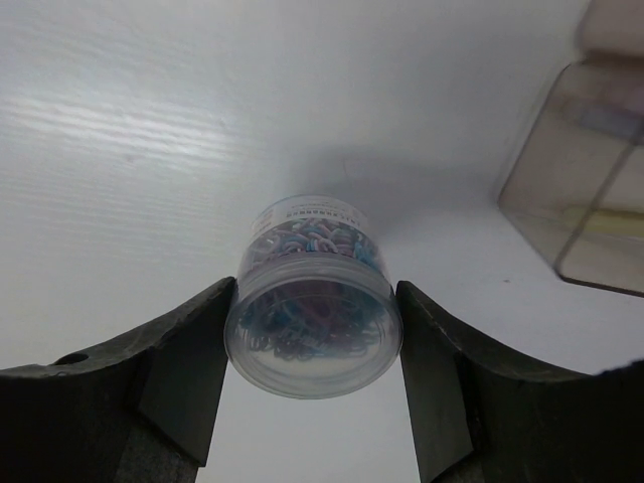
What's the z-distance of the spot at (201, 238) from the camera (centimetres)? 21 centimetres
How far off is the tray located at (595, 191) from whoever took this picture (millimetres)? 201 millimetres
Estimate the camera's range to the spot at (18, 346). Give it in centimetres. 24 centimetres
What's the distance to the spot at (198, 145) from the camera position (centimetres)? 18 centimetres
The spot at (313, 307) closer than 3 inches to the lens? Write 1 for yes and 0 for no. 0
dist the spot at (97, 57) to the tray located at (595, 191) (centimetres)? 24 centimetres
